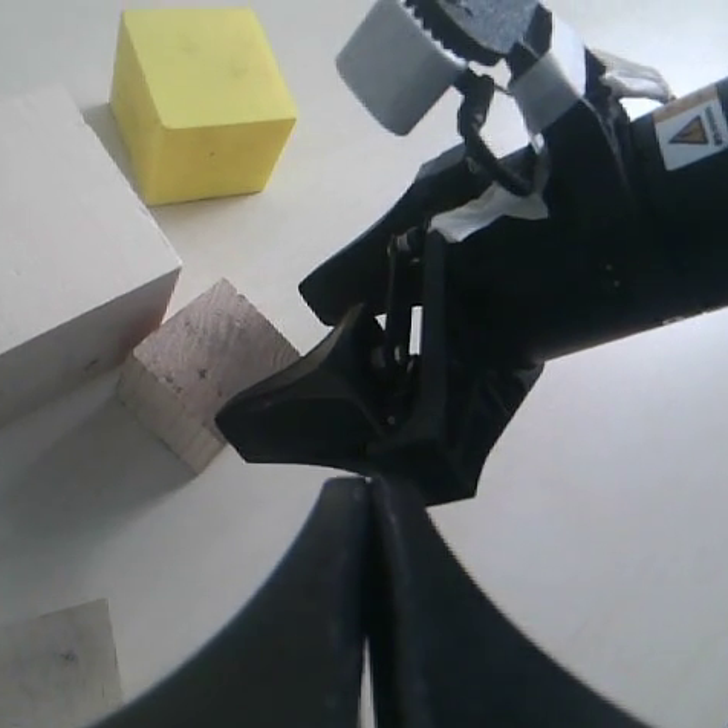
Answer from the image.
Input: Versus the large pale wooden cube located at 28,268, is the yellow cube located at 202,100 further right or further left in the image?
Options: right | left
Output: right
Input: Does the claw lie to the left of the small wooden cube located at 219,344 here?
Options: Yes | No
Output: No
Input: Would the fingertips overshoot the large pale wooden cube located at 28,268 if the gripper advanced 3.4 inches?
Options: No | Yes
Output: No
Input: The large pale wooden cube located at 28,268 won't move. To reach it, does the yellow cube located at 202,100 go up or down in the image?
Options: down | up
Output: down
